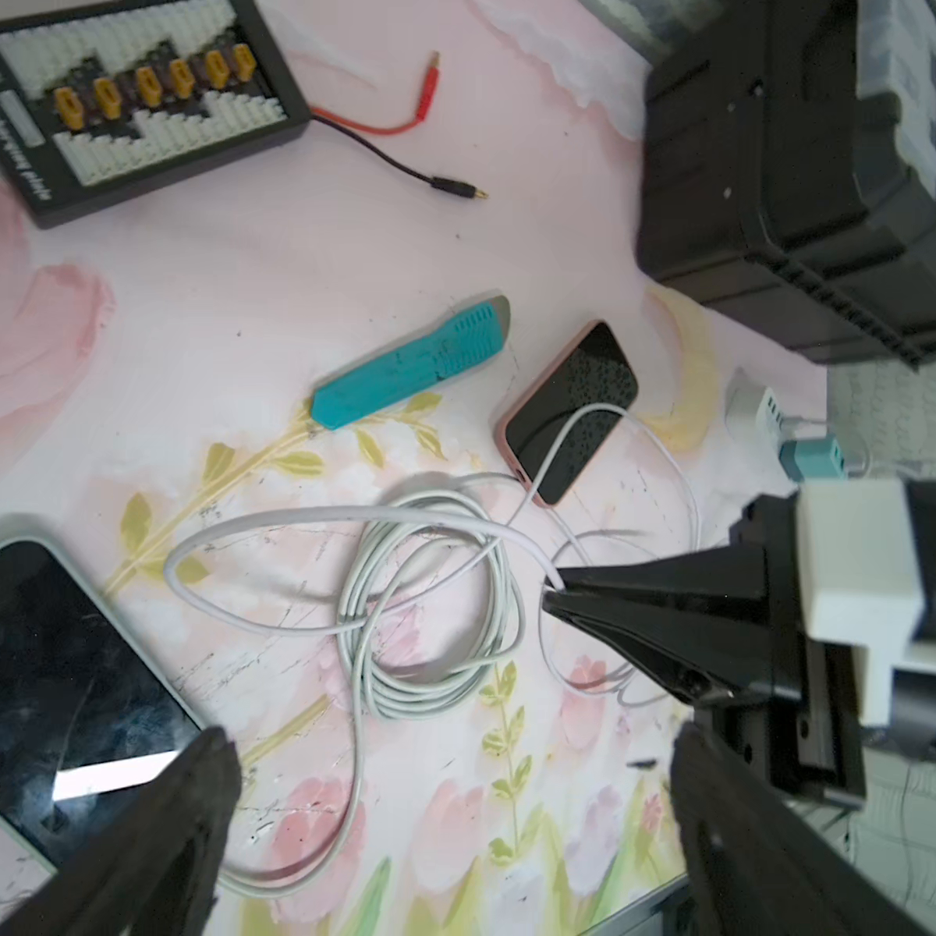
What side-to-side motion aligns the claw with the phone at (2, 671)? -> About 0.184 m to the left.
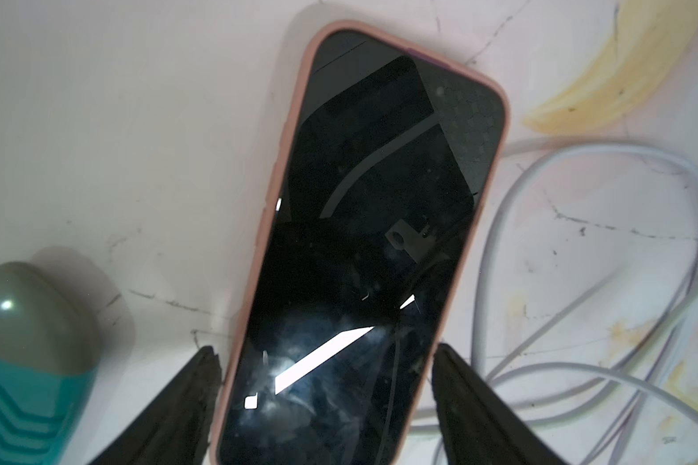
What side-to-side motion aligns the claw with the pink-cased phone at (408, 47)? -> About 0.024 m to the right.
